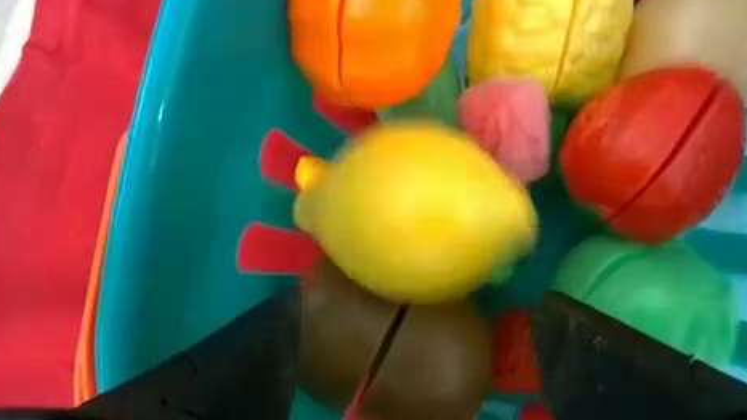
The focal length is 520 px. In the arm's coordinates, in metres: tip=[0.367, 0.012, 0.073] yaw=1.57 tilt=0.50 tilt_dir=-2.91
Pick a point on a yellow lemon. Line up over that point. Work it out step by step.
Yellow lemon: at (411, 214)
Where the gripper would land: (422, 314)
Gap right in the image ≈ -0.001 m
Gap up in the image ≈ 0.023 m
Image right, in the arm's axes = (cos(yaw), sin(yaw)) = (cos(1.57), sin(1.57)) = (0.001, 1.000)
Image up, in the arm's axes = (-sin(yaw), cos(yaw)) = (-1.000, 0.001)
Move = gap right × image right + gap up × image up = -0.001 × (0.001, 1.000) + 0.023 × (-1.000, 0.001) = (-0.023, -0.001) m
Target = tip + move = (0.367, 0.012) + (-0.023, -0.001) = (0.344, 0.011) m
Length of the move = √((-0.023)² + (-0.001)²) = 0.023 m
Lined up to begin with (within 0.02 m)? 0.023 ≥ 0.02, so no
